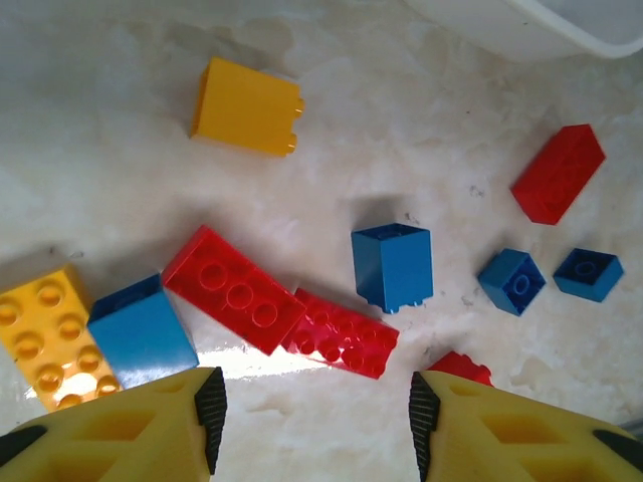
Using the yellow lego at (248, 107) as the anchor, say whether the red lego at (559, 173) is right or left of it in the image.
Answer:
right
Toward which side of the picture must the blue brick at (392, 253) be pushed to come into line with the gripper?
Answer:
left
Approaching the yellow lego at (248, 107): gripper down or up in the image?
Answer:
up
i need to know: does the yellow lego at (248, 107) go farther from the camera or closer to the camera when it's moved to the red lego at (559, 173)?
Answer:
farther
